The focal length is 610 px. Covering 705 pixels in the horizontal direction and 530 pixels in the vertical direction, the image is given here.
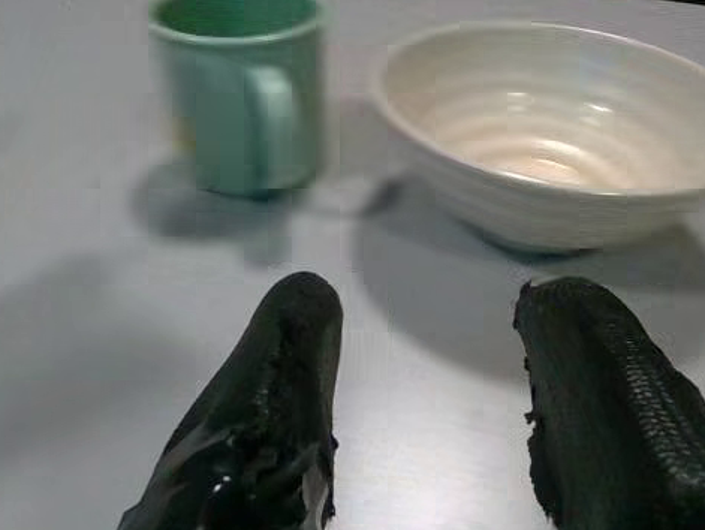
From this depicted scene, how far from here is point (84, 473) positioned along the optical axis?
19.6cm

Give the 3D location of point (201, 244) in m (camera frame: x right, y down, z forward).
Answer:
(-0.068, -0.009, 0.278)

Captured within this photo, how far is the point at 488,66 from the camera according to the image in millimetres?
314

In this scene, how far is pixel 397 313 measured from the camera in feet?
0.808

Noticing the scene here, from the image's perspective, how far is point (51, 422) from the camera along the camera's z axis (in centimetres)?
21.1

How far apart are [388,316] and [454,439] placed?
60mm

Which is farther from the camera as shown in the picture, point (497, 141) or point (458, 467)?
point (497, 141)

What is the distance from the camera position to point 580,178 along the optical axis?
11.55 inches

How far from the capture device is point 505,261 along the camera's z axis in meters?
0.268

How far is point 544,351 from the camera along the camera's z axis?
0.085 metres

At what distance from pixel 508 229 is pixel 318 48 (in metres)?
0.122

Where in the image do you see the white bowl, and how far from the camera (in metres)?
(569,125), 0.308 metres

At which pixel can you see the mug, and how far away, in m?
(235, 83), 0.256 m

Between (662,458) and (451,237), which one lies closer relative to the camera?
(662,458)

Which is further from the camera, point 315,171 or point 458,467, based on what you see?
point 315,171

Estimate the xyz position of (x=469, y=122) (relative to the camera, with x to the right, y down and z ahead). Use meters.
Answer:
(0.061, -0.074, 0.314)

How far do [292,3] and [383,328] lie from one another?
0.167 metres

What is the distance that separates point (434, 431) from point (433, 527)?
1.32 inches

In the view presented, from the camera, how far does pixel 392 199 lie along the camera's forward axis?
11.87 inches
